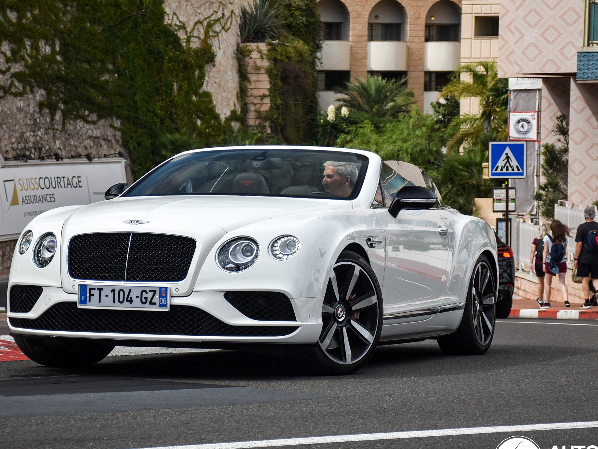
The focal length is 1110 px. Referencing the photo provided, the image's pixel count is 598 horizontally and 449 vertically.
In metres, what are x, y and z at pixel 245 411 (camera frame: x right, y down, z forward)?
(-0.26, 0.90, 5.35)

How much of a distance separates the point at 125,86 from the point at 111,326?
34.5 metres

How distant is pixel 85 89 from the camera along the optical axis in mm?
38190

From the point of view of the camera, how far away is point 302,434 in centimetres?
479

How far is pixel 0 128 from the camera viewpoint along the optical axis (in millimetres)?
33606

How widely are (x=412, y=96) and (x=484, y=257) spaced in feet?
208

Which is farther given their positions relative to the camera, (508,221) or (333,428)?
(508,221)

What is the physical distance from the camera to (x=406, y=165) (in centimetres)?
918

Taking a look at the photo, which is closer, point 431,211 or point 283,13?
point 431,211

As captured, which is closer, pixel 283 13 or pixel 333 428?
pixel 333 428

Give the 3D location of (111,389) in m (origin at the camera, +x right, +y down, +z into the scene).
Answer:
(-1.02, 0.90, 6.01)

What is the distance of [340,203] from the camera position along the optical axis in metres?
7.35

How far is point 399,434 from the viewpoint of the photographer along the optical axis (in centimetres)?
486

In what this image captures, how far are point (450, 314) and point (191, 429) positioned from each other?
4.08 meters

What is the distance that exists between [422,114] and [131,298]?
67.9 metres

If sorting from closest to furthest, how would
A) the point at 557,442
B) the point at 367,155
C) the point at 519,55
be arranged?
the point at 557,442, the point at 367,155, the point at 519,55

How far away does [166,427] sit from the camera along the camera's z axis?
4.84 metres

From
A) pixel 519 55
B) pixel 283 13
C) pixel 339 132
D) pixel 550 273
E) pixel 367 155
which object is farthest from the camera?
pixel 339 132

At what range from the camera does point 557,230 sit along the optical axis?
66.9 ft

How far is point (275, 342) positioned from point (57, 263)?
141 centimetres

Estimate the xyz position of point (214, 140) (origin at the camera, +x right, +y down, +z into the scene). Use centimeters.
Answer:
(-341, -338, 4441)

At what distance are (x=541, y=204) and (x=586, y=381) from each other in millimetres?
22451

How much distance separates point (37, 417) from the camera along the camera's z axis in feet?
16.5
